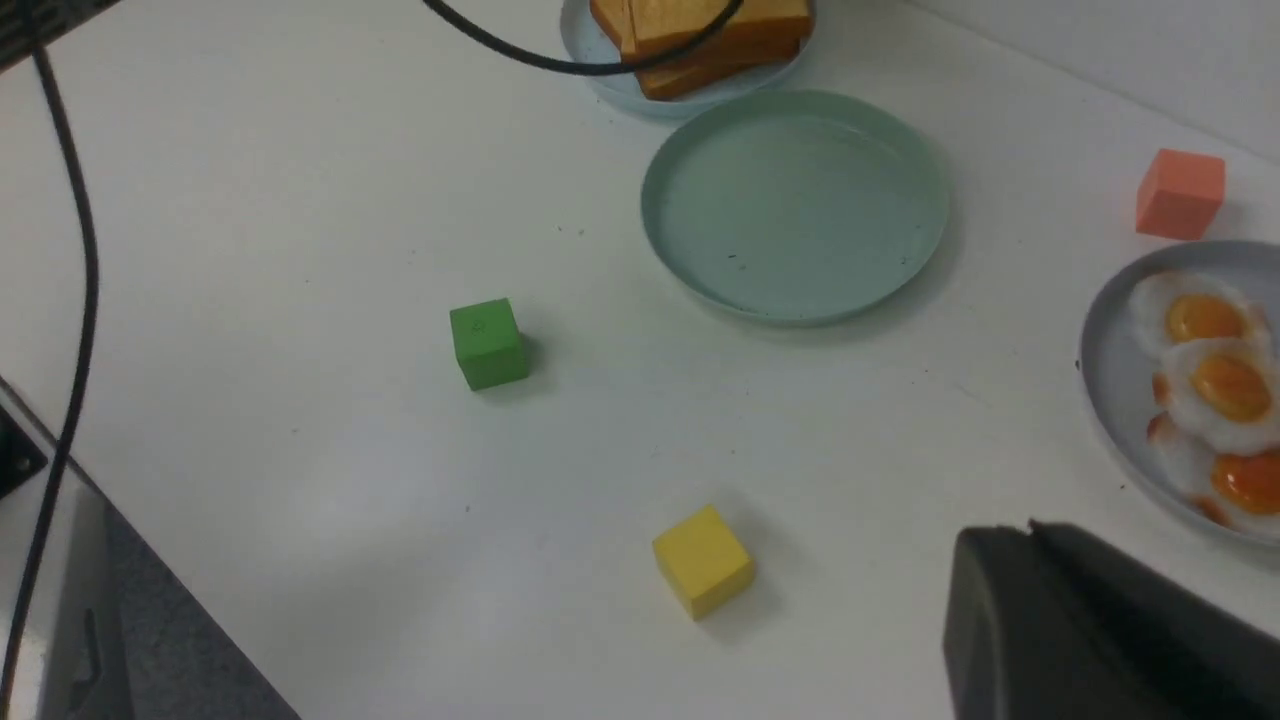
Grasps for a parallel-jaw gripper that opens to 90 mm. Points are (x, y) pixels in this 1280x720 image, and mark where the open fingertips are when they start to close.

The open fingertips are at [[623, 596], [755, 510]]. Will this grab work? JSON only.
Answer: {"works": true}

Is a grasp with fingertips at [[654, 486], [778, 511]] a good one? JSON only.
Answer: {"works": false, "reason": "slips"}

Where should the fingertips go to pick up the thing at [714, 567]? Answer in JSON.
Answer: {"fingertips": [[654, 600], [749, 539]]}

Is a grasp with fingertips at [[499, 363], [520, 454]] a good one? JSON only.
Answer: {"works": false, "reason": "finger_hits_object"}

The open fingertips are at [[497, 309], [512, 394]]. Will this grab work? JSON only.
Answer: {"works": true}

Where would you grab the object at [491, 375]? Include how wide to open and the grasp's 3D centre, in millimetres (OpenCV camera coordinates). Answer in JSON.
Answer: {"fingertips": [[446, 365], [542, 340]], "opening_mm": 57, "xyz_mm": [-96, -14, 530]}

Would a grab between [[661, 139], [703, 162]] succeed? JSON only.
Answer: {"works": true}

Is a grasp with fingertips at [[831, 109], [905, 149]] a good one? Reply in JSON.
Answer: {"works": false, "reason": "too_narrow"}

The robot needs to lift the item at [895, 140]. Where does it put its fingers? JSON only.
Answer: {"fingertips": [[833, 150], [900, 107]]}

